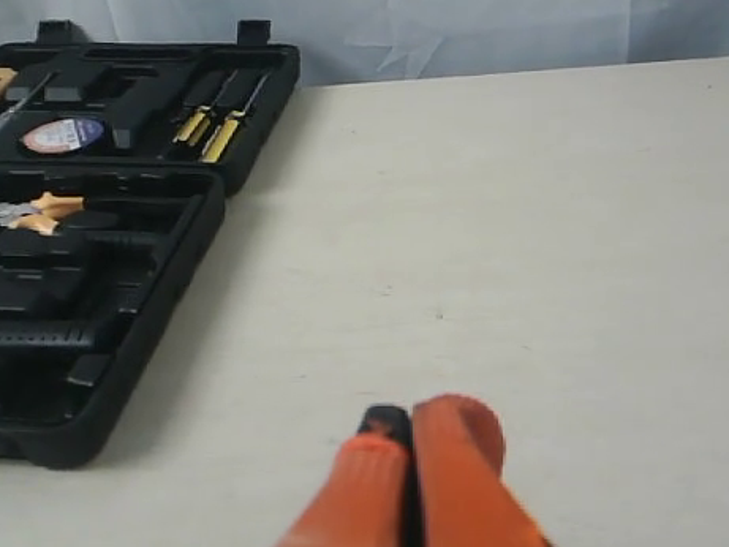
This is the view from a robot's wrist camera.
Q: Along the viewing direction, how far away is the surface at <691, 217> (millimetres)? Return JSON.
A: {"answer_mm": 462}
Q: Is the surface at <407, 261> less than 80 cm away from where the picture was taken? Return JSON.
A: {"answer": true}
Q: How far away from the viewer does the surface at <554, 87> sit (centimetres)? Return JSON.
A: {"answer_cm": 62.9}
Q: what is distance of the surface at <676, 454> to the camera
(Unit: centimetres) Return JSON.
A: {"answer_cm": 32.2}
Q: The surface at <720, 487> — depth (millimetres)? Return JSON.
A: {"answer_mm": 308}
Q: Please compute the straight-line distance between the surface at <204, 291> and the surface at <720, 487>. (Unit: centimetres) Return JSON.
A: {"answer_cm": 27.6}
